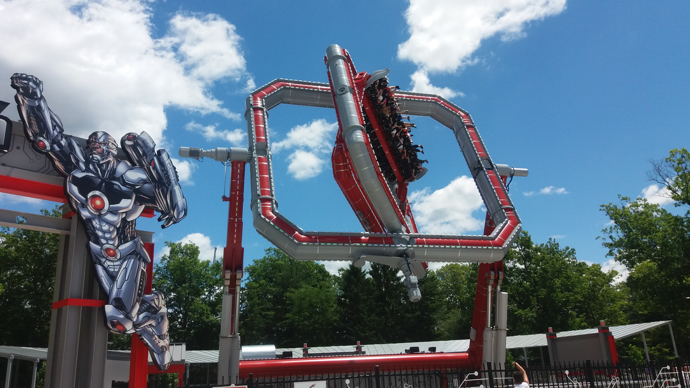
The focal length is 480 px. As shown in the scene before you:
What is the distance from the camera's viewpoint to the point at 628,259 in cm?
4469

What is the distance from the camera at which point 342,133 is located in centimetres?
1783

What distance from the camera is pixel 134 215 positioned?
16859 mm

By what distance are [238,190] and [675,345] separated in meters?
38.7

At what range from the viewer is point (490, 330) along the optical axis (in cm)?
1903

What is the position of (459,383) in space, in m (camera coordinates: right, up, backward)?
(4.52, -7.48, -18.81)

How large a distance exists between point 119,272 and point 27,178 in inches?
158

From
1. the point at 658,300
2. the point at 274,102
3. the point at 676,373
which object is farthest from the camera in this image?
the point at 658,300

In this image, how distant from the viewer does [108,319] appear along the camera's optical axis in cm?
1508

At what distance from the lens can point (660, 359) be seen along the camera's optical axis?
42625mm

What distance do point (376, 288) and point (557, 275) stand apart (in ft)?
60.3

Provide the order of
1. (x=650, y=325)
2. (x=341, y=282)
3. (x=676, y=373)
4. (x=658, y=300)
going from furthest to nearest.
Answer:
(x=341, y=282)
(x=658, y=300)
(x=650, y=325)
(x=676, y=373)

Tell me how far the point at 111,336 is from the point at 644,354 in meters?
46.5

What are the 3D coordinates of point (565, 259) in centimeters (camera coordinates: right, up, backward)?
(2293, -687, -4959)

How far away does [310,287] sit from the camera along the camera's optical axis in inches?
2130

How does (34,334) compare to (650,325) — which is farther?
(34,334)

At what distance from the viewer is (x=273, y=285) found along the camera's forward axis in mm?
59156

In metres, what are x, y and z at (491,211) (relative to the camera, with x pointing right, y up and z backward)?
(6.03, -0.71, -19.61)

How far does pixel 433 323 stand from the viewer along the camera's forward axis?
51.8m

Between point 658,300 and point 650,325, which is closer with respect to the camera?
point 650,325

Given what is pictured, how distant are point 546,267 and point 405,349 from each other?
81.9 ft

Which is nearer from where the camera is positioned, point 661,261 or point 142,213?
point 142,213

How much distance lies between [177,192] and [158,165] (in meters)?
1.21
